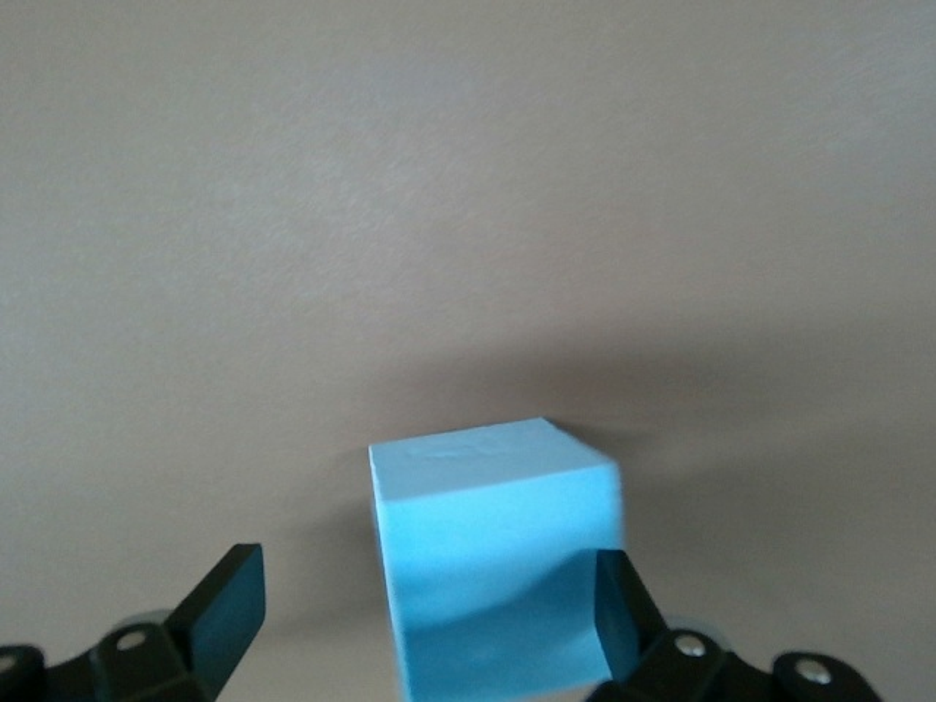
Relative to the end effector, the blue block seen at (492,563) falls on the right.
